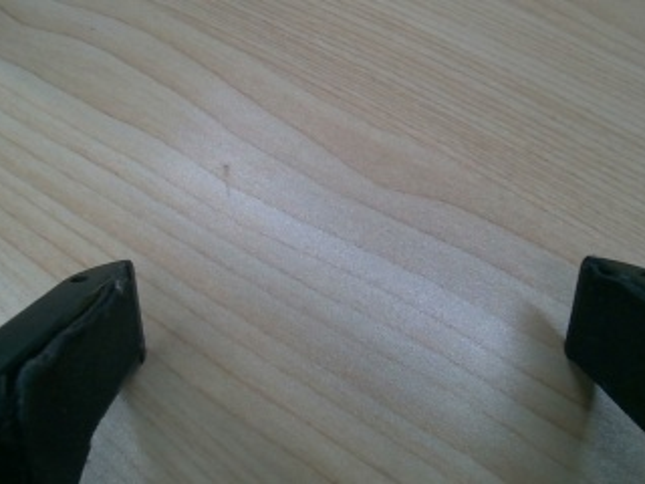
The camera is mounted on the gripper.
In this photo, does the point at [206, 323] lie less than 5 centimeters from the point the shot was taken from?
No
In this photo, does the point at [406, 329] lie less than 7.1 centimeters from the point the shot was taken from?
No
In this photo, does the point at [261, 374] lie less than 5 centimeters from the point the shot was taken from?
No
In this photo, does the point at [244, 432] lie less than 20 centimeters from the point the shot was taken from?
Yes
